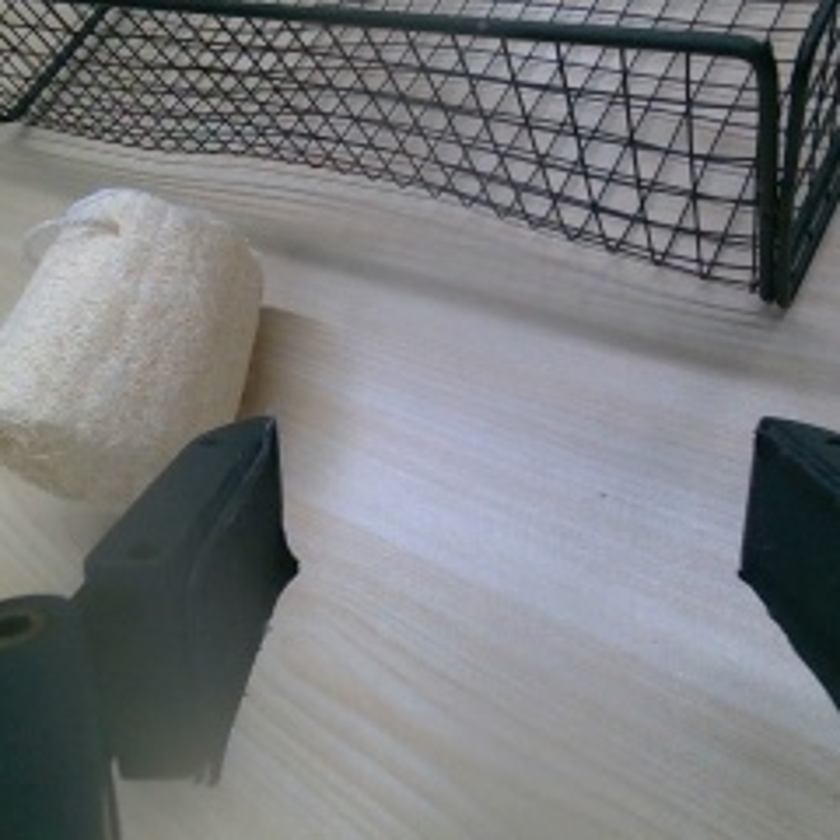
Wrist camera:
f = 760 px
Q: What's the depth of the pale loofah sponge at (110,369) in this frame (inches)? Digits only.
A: 7.2
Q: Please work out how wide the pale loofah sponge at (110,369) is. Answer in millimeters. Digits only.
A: 60
